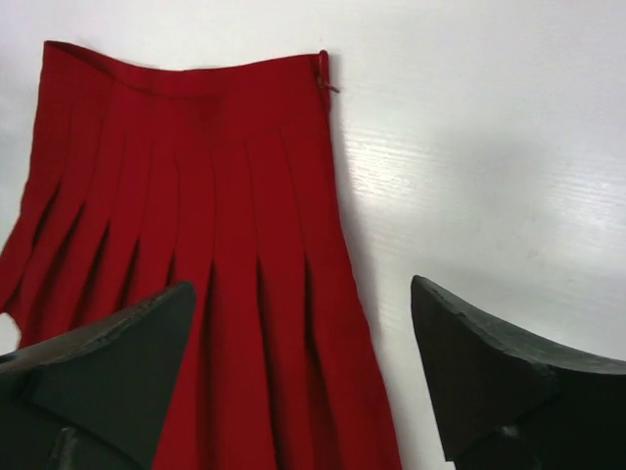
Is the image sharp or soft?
Slightly soft and grainy
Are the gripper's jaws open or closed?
Open
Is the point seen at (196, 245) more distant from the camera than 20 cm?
Yes
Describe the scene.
A dark red pleated garment that looks like a skirt lies on a plain, pale surface. Two dark gripper fingers reach in from the lower left and lower right, with the cloth passing between and beneath them.
